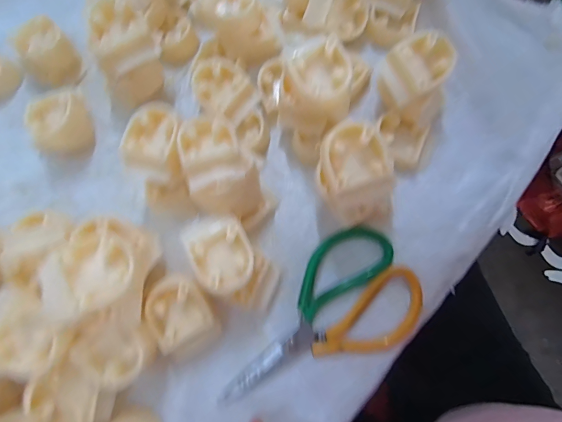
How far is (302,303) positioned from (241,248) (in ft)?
0.24

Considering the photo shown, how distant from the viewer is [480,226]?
1.031ft

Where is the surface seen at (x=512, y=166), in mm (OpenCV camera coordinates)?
(223, -42, 326)

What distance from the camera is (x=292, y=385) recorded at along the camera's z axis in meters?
0.28

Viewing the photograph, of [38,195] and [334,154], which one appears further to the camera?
[38,195]

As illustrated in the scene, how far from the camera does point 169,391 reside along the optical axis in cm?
28.3

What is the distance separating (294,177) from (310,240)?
2.48 inches

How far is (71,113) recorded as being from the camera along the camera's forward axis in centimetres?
32.0

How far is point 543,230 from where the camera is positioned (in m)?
1.01

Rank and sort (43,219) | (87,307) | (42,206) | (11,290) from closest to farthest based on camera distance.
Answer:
1. (87,307)
2. (11,290)
3. (43,219)
4. (42,206)

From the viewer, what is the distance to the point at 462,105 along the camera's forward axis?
337mm

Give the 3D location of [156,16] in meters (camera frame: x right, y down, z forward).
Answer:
(-0.130, -0.204, 0.352)

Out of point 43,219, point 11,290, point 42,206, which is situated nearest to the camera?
point 11,290

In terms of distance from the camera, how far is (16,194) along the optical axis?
332 mm

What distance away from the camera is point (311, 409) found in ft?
0.92

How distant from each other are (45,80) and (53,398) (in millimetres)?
306

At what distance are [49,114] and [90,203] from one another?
0.09m

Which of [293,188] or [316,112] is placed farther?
[293,188]

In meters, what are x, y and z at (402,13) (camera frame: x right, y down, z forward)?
(0.122, -0.199, 0.342)

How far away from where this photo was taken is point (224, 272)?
0.26 m

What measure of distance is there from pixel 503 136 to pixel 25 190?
0.48 m

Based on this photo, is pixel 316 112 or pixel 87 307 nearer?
pixel 87 307

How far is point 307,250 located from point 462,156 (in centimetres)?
17.8
